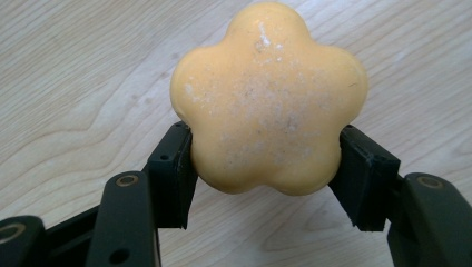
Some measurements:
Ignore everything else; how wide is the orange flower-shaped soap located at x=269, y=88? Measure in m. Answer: 0.063 m
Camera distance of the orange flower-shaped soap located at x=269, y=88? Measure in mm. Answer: 75 mm
